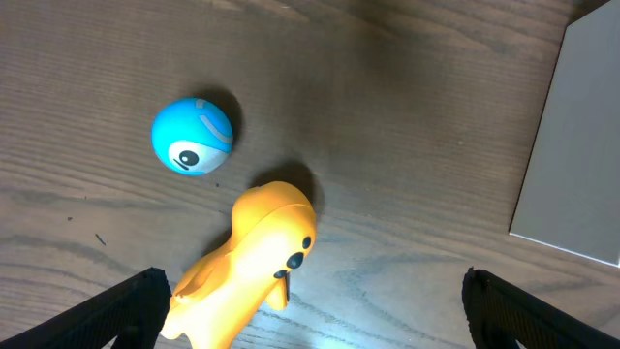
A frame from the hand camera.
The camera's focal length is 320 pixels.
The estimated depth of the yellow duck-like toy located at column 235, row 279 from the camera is 20.9 centimeters.
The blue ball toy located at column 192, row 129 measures 5.5 centimeters across.
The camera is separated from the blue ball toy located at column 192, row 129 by 21.8 centimeters.
